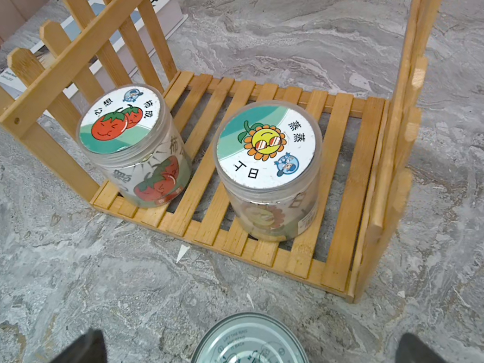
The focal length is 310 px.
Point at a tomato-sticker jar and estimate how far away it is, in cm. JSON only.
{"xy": [129, 138], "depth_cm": 26.3}
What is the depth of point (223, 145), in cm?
24.2
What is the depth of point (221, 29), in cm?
51.6
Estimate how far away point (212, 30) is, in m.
0.52
